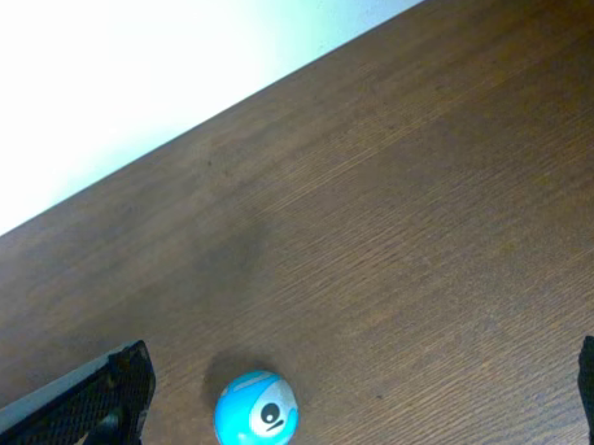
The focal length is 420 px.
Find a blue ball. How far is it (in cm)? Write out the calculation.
Pixel: (258, 414)
Edge pixels: (217, 408), (297, 408)
Apparent size = 297 - 217 = 80 px
Physical size ≈ 5.6 cm
Depth = focal length · physical size / apparent size = 420 · 5.6 / 80 = 29.4 cm
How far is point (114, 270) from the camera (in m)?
0.411
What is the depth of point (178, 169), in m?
0.448
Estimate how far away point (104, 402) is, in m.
0.081
